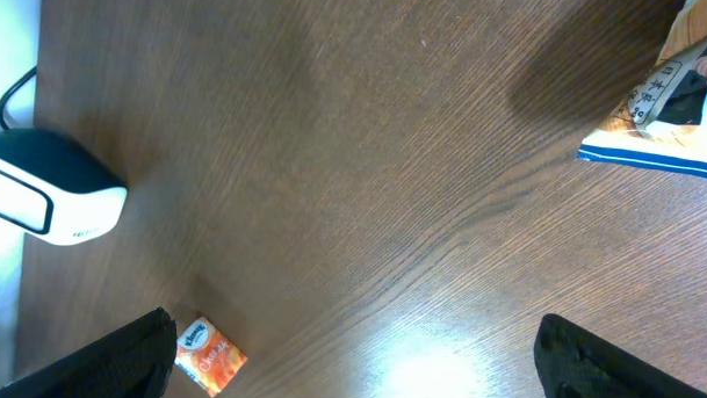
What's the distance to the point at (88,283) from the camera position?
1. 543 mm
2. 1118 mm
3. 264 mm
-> 1
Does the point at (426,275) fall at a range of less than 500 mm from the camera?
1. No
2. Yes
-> 2
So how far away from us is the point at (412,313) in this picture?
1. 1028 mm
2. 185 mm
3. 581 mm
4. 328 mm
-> 4
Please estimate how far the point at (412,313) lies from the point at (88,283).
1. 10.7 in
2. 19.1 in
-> 2
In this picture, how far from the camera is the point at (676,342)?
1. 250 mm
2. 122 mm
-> 1
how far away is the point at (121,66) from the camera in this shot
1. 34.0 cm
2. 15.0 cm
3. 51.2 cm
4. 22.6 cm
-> 1
